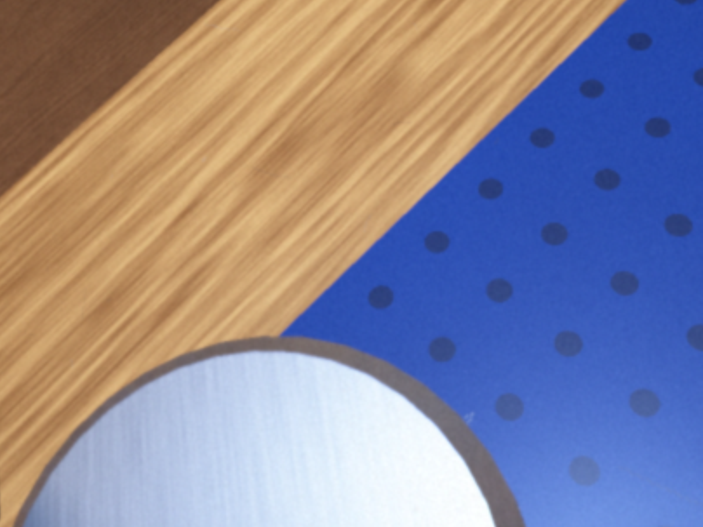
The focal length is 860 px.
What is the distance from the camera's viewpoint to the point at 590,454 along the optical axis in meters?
0.218

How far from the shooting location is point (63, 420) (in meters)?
0.249

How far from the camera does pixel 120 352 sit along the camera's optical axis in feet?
0.838

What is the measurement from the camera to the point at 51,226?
0.920ft

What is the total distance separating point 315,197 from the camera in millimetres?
268

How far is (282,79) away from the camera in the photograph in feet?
0.959

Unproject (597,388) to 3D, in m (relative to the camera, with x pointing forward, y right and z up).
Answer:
(0.225, 0.063, -0.032)

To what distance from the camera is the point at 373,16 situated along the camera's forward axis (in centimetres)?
29.8

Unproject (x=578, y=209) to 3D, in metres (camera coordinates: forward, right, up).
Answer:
(0.249, 0.065, 0.016)

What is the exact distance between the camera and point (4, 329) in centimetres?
26.6

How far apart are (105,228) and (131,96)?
54 millimetres

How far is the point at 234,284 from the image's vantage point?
0.259 m

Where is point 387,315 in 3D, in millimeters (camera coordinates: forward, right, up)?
(244, 10, -15)
